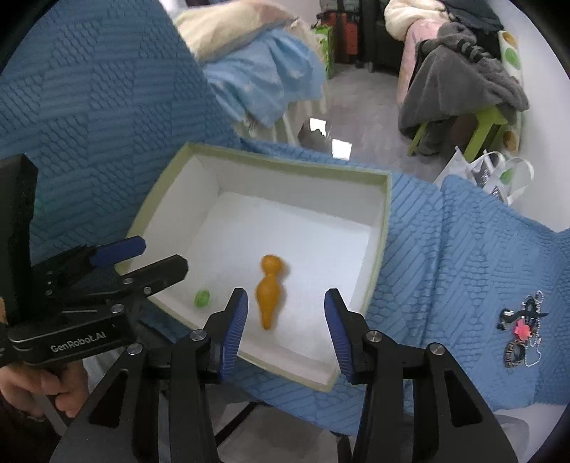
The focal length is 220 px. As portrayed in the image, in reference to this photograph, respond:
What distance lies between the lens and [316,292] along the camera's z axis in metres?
0.244

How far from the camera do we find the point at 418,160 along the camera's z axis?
29.87 inches

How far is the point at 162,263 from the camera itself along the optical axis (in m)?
0.121

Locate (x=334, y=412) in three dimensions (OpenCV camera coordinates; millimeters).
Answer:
(58, 200, 185)

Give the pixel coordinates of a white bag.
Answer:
[483,170]

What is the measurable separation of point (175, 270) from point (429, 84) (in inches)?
31.84

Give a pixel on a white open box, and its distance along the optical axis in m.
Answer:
[304,178], 0.210 m

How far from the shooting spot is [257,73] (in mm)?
340

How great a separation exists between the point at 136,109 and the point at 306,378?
307 mm

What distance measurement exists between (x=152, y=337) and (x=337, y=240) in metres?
0.280

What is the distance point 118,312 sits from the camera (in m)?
0.071

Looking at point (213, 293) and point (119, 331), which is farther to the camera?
point (213, 293)

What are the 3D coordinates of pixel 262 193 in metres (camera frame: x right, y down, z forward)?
(-0.028, -0.058, 0.287)

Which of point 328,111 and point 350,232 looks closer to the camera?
point 350,232

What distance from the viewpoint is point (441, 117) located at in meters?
0.486

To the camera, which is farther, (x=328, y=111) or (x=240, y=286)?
(x=328, y=111)

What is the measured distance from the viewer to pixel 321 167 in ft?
0.603

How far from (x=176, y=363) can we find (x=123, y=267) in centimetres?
19.4

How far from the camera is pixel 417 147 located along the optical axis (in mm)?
722

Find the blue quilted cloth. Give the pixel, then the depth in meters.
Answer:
(445, 250), 0.227 meters

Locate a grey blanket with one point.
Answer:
(459,82)
